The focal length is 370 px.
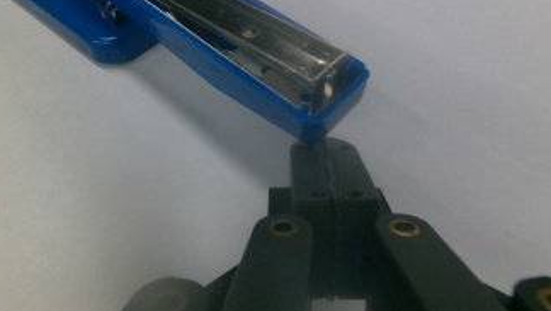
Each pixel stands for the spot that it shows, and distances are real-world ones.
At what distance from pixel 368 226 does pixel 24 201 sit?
0.10 meters

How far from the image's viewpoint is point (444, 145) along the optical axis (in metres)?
0.12

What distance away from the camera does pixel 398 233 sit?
6.7cm

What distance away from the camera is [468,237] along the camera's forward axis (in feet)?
0.36

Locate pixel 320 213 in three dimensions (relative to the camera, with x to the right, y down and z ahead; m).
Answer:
(0.009, 0.011, 0.074)

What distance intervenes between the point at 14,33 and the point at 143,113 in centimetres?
6.8

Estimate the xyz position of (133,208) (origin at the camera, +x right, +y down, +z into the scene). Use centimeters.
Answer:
(-4.3, 1.6, 11.3)

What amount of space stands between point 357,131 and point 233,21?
56mm

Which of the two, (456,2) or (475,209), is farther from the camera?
(456,2)

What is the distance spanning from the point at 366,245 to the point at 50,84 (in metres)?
0.12

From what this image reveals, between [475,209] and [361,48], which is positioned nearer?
[475,209]

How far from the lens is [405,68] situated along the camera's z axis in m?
0.14

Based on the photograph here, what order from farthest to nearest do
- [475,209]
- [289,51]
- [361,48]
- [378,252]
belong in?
1. [361,48]
2. [475,209]
3. [289,51]
4. [378,252]

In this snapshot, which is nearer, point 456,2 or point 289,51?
point 289,51

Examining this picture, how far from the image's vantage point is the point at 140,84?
0.14m

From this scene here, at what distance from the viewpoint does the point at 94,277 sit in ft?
0.34

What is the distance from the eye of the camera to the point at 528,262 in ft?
0.35

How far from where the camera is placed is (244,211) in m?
0.11

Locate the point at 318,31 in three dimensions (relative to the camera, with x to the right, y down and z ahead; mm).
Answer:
(18, -51, 150)

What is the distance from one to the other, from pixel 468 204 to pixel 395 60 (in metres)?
0.06

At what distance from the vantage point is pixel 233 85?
103 mm

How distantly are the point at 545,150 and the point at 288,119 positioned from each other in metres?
0.10

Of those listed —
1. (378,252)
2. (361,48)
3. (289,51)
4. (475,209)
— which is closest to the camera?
(378,252)
